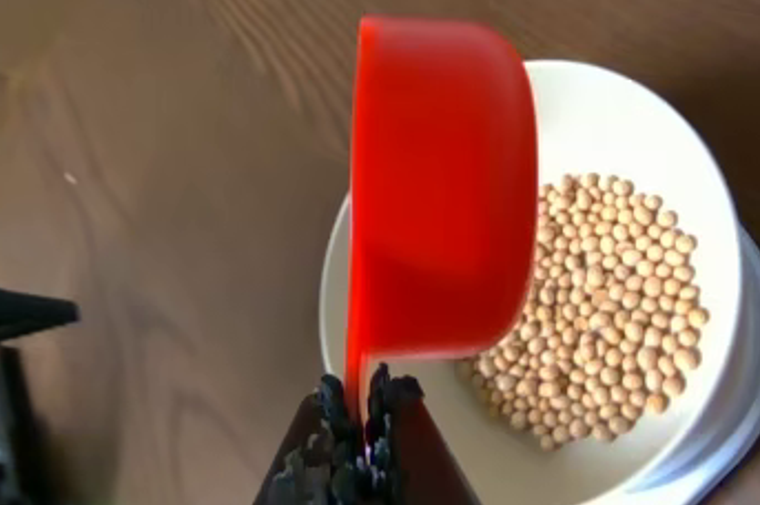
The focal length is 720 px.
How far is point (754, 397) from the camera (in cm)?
26.1
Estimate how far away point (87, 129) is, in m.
0.754
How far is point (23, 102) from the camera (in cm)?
90.1
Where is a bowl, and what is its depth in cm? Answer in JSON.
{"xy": [610, 127], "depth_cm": 28.4}
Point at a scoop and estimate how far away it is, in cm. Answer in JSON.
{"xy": [444, 107], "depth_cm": 10.1}
